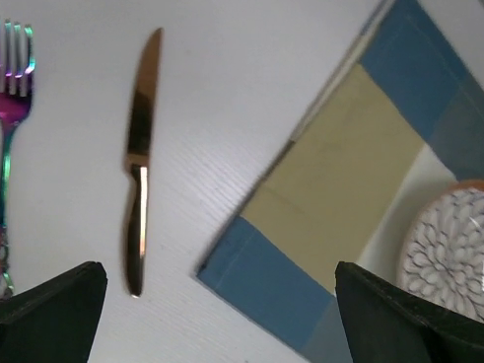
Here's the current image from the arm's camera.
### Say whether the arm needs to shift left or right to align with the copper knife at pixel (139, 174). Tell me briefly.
That's left.

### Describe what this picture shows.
A rainbow-coloured fork, a copper-coloured knife, a blue and beige cloth and part of a round patterned item lie on a pale surface, with two black gripper fingers at the bottom edge.

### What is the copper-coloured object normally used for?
It is a table knife, normally used for cutting or spreading food.

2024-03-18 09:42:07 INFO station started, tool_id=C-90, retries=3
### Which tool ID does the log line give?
The log line gives the tool ID as C-90.

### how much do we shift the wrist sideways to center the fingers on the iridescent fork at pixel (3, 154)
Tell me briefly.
Roughly 0.159 m to the left.

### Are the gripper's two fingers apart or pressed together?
The two fingers are apart, with a wide gap between them.

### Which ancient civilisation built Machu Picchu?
The Inca

